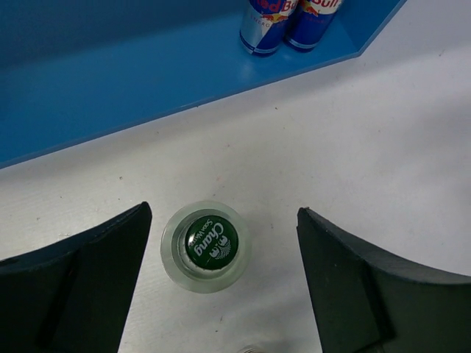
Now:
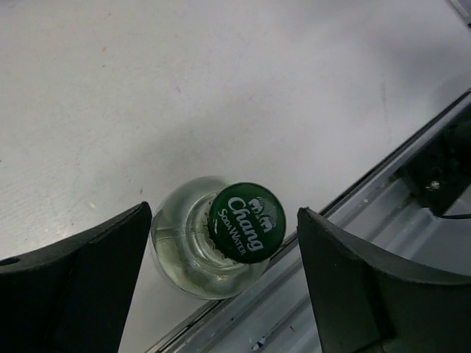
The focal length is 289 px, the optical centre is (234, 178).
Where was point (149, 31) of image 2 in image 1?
[259, 166]
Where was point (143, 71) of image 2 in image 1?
[246, 205]
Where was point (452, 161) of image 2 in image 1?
out of view
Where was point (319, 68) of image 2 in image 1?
[409, 222]
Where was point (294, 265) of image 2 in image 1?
out of view
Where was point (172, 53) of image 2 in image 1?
[274, 190]
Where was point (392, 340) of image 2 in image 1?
on the gripper
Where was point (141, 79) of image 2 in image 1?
[243, 212]
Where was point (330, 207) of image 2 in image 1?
out of view
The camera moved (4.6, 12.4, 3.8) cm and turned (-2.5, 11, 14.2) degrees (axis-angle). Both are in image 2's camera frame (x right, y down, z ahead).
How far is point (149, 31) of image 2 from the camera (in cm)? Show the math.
In image 1: (259, 166)
Lens distortion: small
With the camera's turn undone = (259, 166) rotated by (2.5, -11, -14.2) degrees = (199, 154)
Shift in y = 154 − 31 = 123 px
Pixels from centre = 154 − 178 = -24 px
Depth = (focal length × move down − pixels from centre × move ahead) ÷ shift = (289 × 12.4 − (-24) × 3.8) ÷ 123 = (3583.6 − (-91.2)) ÷ 123 = 3674.8 ÷ 123 = 29.9 cm
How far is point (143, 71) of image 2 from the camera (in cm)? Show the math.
In image 1: (246, 205)
Lens distortion: small
With the camera's turn undone = (246, 205) rotated by (2.5, -11, -14.2) degrees = (196, 196)
Shift in y = 196 − 71 = 125 px
Pixels from centre = 196 − 178 = 18 px
Depth = (focal length × move down − pixels from centre × move ahead) ÷ shift = (289 × 12.4 − 18 × 3.8) ÷ 125 = (3583.6 − 68.4) ÷ 125 = 3515.2 ÷ 125 = 28.1 cm
